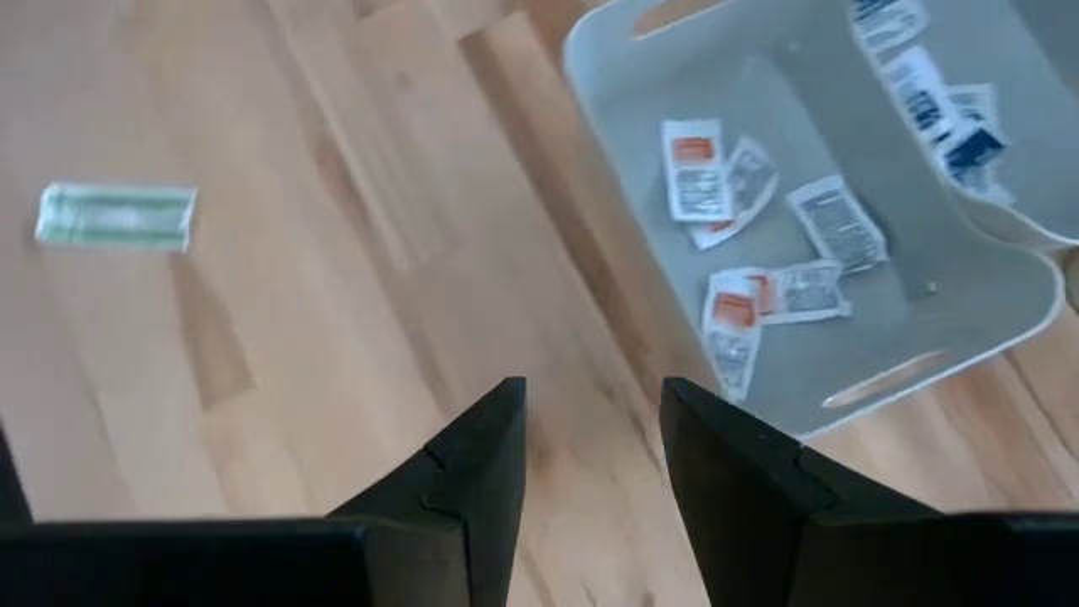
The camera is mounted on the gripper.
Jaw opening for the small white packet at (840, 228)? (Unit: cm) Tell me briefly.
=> 3.2 cm wide.
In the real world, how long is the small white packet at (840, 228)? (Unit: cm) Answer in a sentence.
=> I'd say 5.4 cm.
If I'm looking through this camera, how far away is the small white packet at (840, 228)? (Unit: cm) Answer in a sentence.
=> Its depth is about 28.6 cm.
